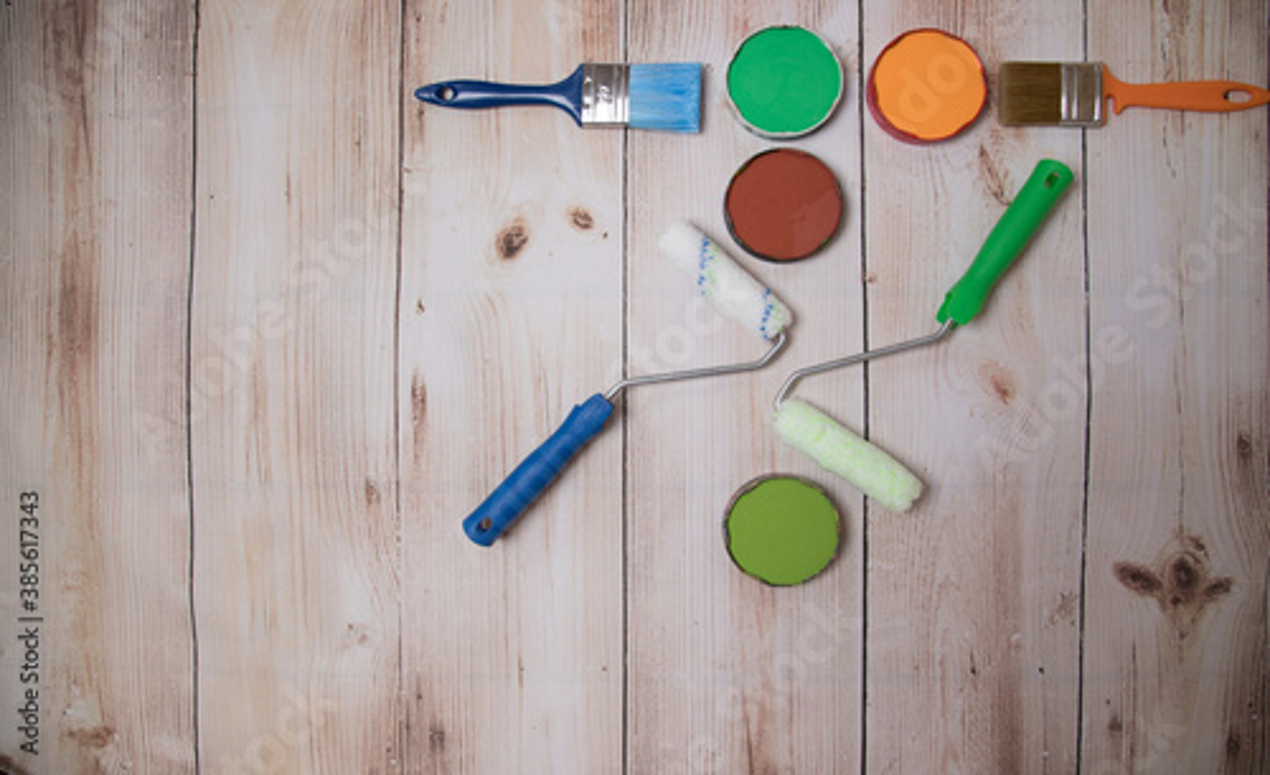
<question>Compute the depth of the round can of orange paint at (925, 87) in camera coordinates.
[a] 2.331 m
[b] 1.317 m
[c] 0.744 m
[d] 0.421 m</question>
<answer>[c] 0.744 m</answer>
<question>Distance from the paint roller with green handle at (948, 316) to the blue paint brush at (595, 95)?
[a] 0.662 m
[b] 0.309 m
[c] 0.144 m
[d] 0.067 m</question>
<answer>[b] 0.309 m</answer>
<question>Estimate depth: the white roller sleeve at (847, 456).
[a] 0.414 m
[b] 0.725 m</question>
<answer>[b] 0.725 m</answer>
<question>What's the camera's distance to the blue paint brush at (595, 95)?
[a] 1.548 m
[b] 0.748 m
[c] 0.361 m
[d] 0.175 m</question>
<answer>[b] 0.748 m</answer>
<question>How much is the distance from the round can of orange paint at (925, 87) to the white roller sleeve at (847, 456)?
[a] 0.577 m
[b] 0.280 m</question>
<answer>[b] 0.280 m</answer>
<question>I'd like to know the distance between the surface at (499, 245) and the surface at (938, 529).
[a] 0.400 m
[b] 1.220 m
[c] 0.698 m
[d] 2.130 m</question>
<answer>[a] 0.400 m</answer>
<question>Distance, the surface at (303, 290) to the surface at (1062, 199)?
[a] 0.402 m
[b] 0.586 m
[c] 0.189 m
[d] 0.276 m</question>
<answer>[b] 0.586 m</answer>
